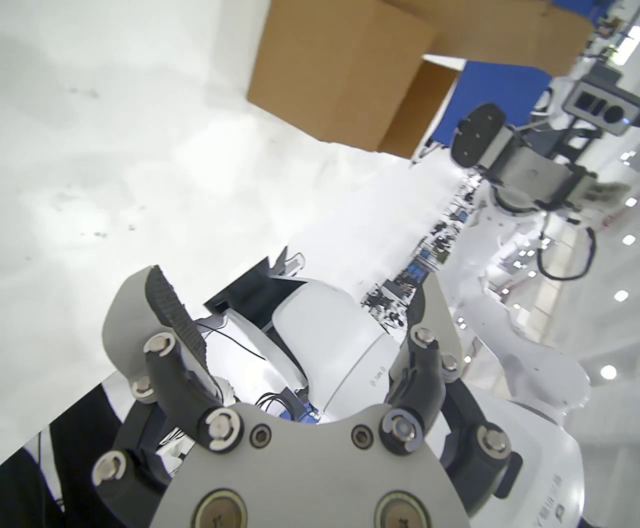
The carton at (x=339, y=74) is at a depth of 14 centimetres.
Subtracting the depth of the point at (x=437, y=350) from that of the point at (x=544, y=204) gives 14 centimetres.
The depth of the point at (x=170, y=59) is 13 centimetres.
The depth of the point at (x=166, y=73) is 13 centimetres.
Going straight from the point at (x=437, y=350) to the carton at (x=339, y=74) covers 16 centimetres.
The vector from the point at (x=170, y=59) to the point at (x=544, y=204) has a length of 33 centimetres.
